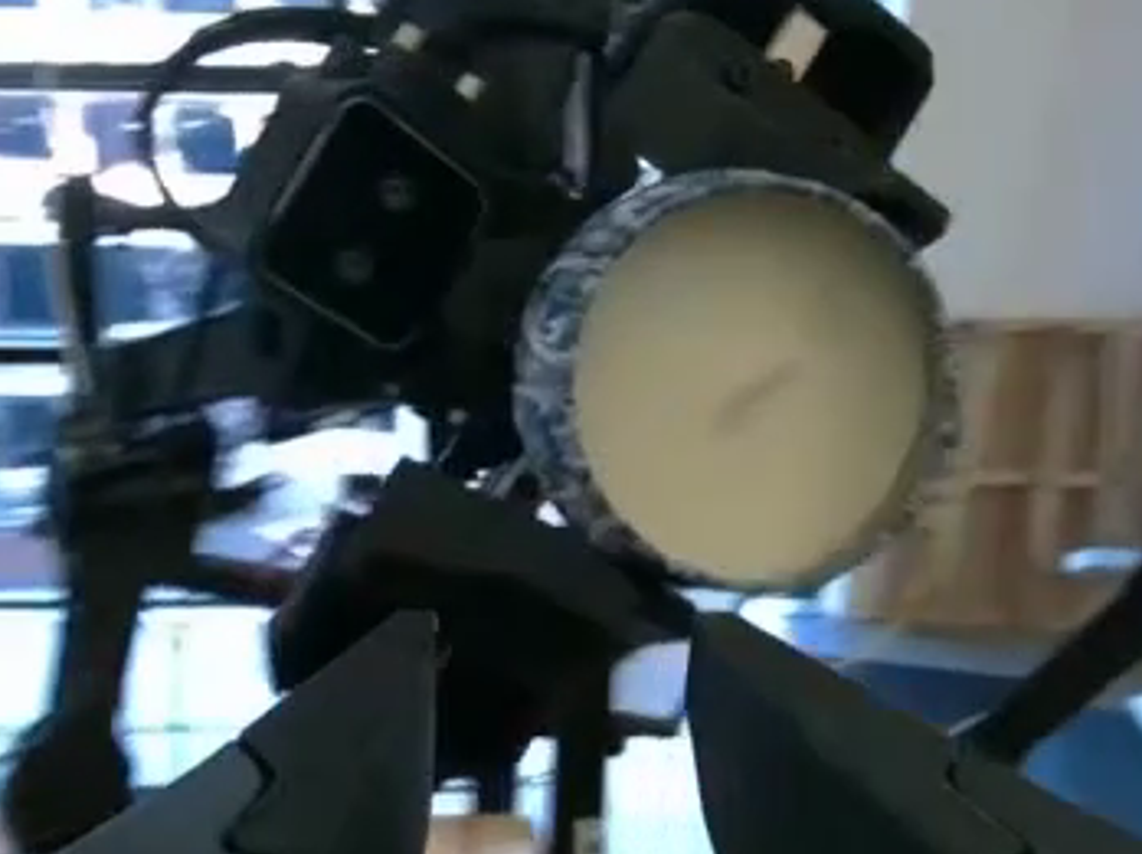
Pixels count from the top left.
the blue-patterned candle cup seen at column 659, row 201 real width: 2.5 inches.
